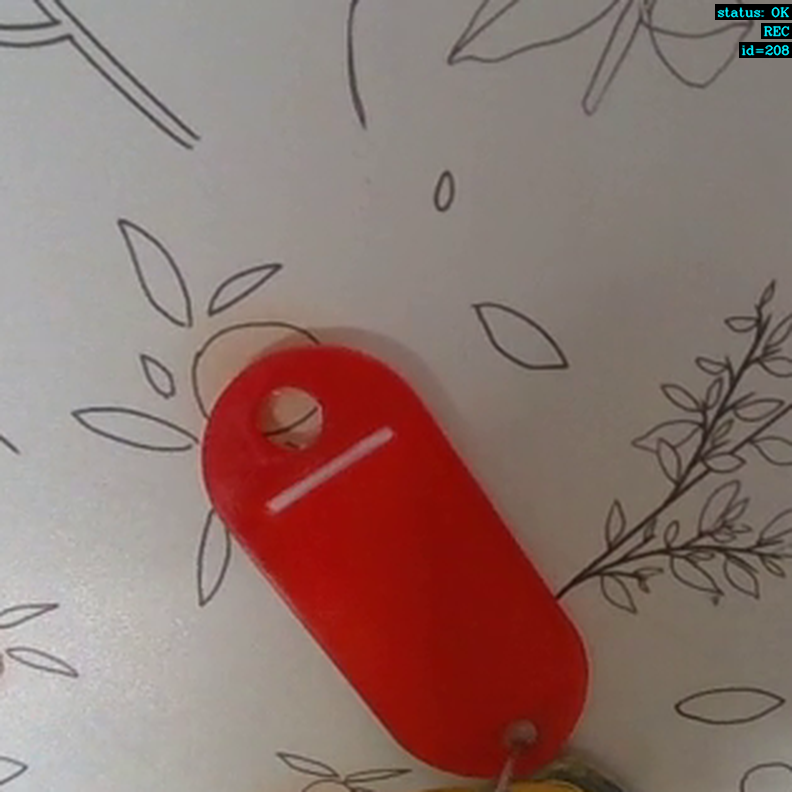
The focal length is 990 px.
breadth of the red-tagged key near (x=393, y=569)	0.9 inches
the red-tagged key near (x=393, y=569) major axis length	2.0 inches
